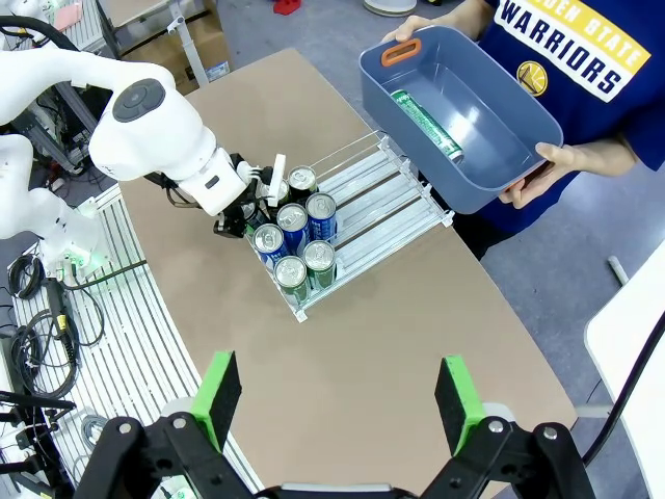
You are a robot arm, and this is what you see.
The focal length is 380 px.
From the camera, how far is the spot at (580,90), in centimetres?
47.1 cm
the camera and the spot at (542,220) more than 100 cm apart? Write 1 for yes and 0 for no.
1
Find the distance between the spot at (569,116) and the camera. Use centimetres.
52.1 cm
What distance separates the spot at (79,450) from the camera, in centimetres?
71.4 cm
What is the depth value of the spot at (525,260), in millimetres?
1694 mm
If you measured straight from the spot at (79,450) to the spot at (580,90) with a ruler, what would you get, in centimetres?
132.7 cm
